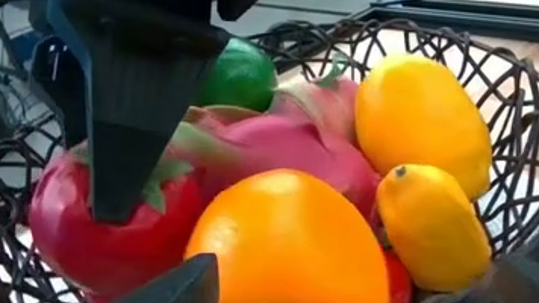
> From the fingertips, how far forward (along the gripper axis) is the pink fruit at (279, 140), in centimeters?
around 14.5 cm
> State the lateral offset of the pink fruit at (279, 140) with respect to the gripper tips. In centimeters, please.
2.9 cm left
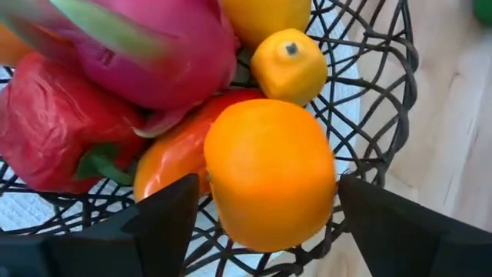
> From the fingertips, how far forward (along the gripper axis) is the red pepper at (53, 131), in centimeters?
around 2.8 cm
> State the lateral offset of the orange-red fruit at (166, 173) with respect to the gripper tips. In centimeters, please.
6.2 cm left
